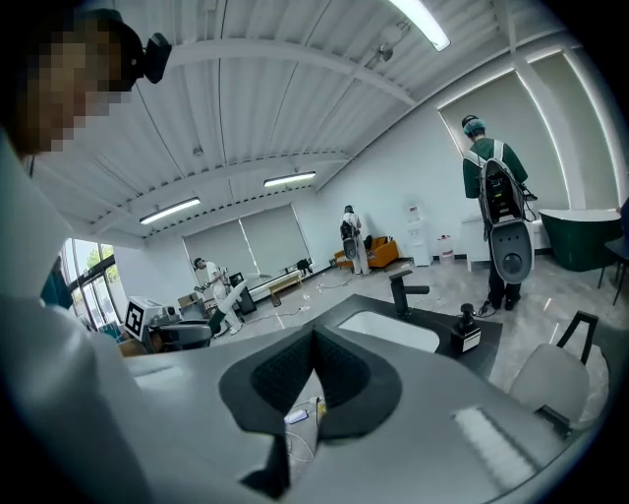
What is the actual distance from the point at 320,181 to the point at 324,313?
4.762m

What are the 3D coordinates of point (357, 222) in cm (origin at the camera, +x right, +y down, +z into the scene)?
(102.1, -65.4, 333.7)

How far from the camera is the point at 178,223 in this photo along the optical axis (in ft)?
11.303

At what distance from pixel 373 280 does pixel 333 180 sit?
3222 mm

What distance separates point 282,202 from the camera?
4.779 metres

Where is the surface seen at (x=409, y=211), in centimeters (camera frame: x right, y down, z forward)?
(185.2, -77.0, 252.5)

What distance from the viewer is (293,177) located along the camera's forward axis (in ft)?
9.818

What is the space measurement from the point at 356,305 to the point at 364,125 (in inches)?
129.33

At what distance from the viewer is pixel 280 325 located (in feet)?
8.239

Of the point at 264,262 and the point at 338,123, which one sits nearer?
the point at 338,123

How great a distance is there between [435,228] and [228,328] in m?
4.859

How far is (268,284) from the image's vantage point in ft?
14.284

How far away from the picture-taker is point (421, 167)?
7.221 ft

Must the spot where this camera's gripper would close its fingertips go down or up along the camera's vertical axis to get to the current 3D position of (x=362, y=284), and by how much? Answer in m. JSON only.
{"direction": "down", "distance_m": 0.659}

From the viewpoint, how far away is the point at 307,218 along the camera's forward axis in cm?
511.1

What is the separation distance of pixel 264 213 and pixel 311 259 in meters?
2.185

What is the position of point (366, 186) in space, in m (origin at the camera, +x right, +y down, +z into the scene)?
(1.341, -1.638, 3.481)

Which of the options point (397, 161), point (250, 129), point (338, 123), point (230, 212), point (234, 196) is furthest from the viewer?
point (230, 212)

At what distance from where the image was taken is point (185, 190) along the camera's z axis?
1973 millimetres

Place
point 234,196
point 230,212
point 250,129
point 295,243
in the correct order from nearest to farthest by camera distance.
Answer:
1. point 250,129
2. point 234,196
3. point 230,212
4. point 295,243

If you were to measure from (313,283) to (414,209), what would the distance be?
3.220 metres

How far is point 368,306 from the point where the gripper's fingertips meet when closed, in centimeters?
79.7

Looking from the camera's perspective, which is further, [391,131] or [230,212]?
[230,212]

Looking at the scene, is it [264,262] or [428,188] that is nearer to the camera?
[428,188]

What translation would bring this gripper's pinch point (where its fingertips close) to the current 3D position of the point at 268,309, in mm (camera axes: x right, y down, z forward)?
(-1089, 1390, 3345)

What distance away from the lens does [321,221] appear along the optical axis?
531.3 centimetres

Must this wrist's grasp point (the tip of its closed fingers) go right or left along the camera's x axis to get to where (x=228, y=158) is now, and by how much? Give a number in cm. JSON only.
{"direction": "left", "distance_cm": 142.9}
